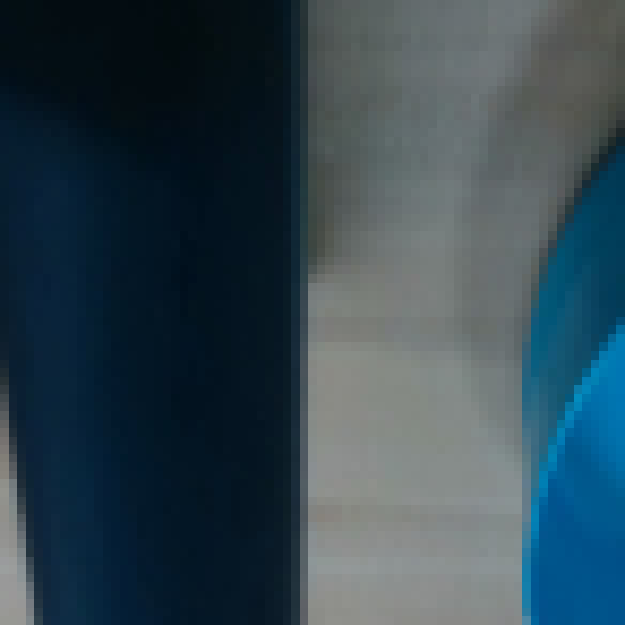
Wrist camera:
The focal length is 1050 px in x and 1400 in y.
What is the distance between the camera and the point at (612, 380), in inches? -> The depth is 9.2 inches.
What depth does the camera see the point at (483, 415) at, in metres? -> 0.240 metres or so.
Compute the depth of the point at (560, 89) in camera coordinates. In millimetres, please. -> About 206 millimetres from the camera.
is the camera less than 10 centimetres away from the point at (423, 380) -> no
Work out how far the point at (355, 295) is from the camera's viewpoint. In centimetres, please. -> 22.5 centimetres.
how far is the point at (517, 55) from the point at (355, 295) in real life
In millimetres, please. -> 50 millimetres or so.
